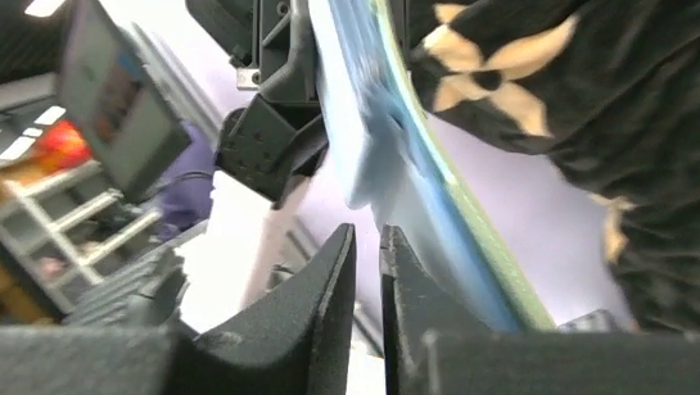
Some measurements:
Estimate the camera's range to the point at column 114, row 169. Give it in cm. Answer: 79.4 cm
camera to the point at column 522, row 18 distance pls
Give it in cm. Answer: 41.1 cm
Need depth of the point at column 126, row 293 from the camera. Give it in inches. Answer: 27.4 in
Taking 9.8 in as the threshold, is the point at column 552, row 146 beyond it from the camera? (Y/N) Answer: Y
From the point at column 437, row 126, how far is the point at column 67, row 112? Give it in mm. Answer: 524 mm
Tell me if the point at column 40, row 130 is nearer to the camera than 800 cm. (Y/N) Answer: Y
